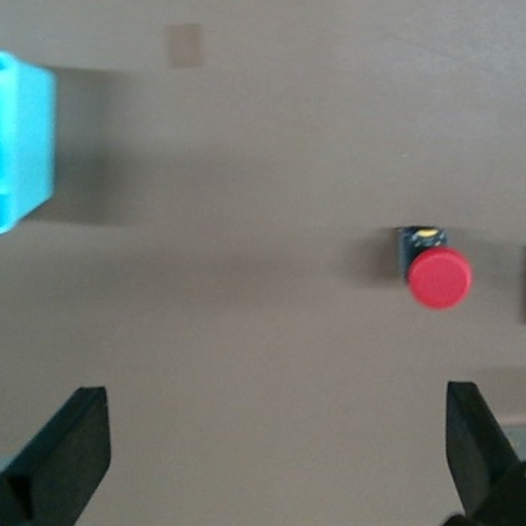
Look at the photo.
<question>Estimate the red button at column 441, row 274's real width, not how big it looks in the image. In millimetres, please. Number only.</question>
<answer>38</answer>
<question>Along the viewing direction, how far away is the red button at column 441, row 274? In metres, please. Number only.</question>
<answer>0.345</answer>
